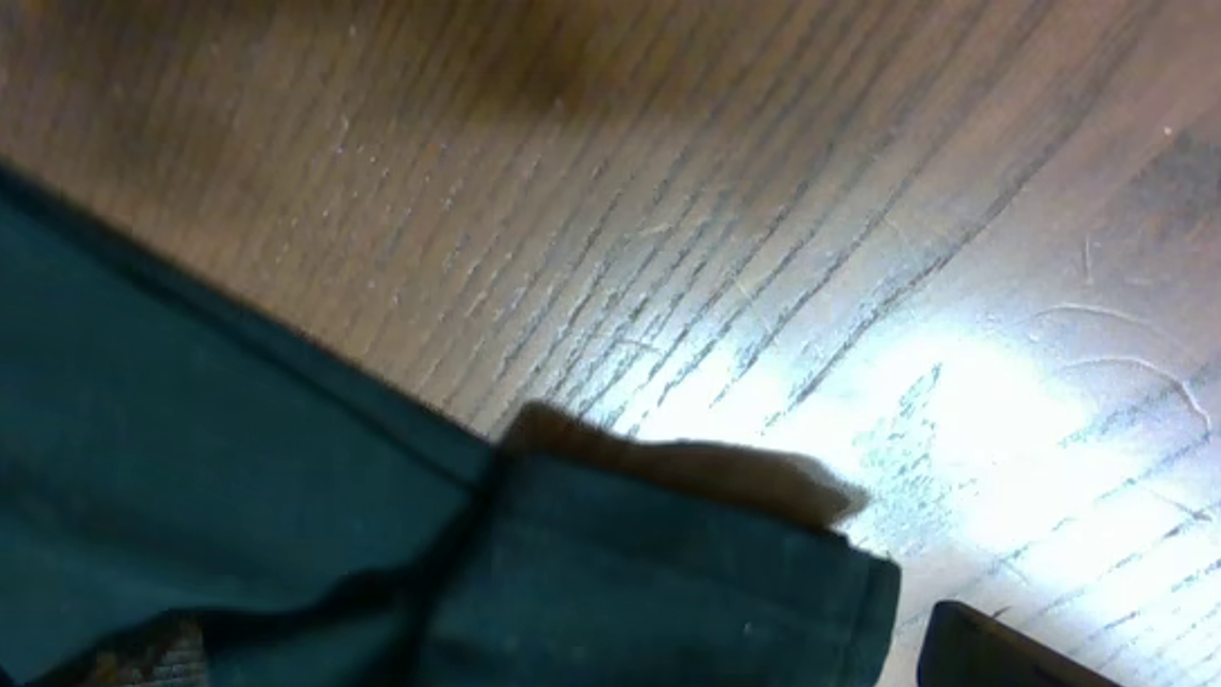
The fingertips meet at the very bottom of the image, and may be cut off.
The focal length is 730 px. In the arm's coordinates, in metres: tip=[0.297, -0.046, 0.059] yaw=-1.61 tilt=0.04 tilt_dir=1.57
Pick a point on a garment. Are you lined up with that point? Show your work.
Garment: at (515, 629)
Where the gripper would land: (572, 419)
Gap right in the image ≈ -0.013 m
Gap up in the image ≈ -0.051 m
Image right, in the arm's axes = (cos(yaw), sin(yaw)) = (cos(-1.61), sin(-1.61)) = (-0.039, -0.999)
Image up, in the arm's axes = (-sin(yaw), cos(yaw)) = (0.999, -0.039)
Move = gap right × image right + gap up × image up = -0.013 × (-0.039, -0.999) + (-0.051) × (0.999, -0.039) = (-0.050, 0.015) m
Target = tip + move = (0.297, -0.046) + (-0.050, 0.015) = (0.247, -0.031) m
Length of the move = √((-0.050)² + 0.015²) = 0.052 m
Lined up (within 0.02 m)? 0.052 ≥ 0.02, so no
